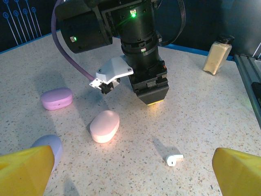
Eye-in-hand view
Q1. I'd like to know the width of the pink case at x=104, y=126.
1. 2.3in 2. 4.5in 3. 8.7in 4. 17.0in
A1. 1.

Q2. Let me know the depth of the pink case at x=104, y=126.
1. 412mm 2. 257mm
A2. 2.

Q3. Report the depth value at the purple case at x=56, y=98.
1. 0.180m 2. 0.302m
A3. 2.

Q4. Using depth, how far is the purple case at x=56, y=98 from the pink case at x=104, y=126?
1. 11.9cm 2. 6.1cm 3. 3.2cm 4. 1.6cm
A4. 1.

